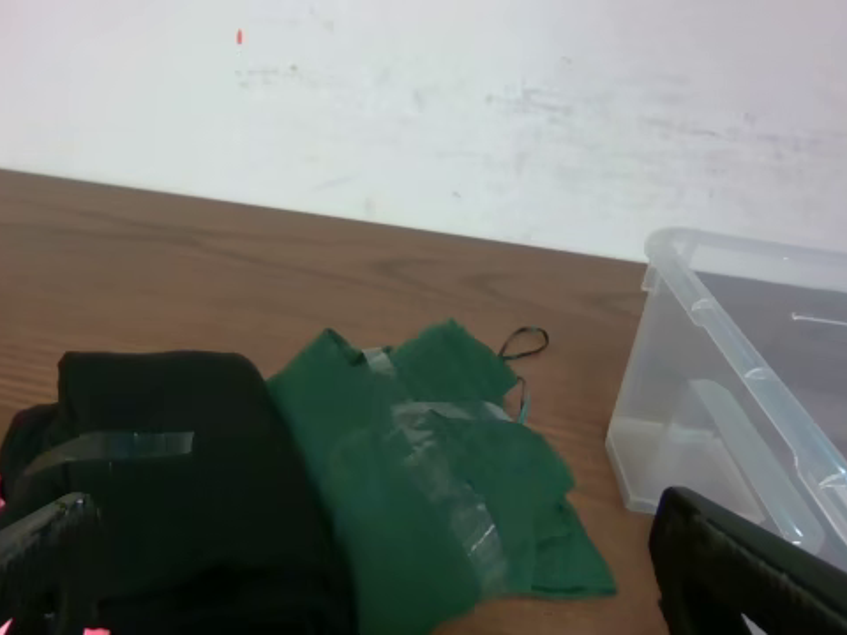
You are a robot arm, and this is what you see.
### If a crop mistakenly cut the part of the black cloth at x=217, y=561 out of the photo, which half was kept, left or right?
right

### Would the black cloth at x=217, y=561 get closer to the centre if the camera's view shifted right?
no

